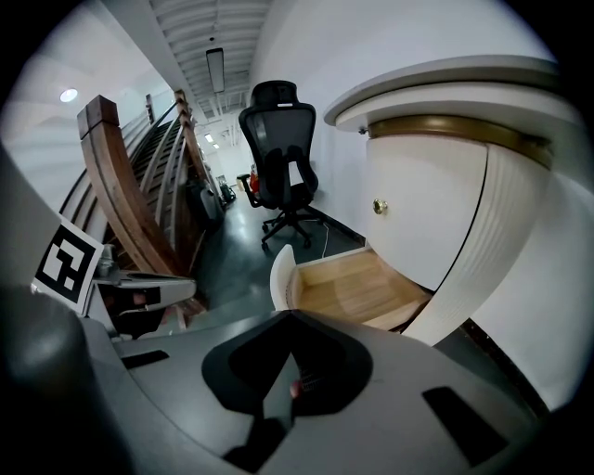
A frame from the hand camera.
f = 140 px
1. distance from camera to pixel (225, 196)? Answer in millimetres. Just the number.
3343
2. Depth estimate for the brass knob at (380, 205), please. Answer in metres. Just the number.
0.213
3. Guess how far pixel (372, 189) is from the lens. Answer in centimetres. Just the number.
24.1
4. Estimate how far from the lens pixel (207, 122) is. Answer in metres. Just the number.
2.995
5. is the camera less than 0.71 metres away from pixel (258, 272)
No.
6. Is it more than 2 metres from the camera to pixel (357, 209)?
No.
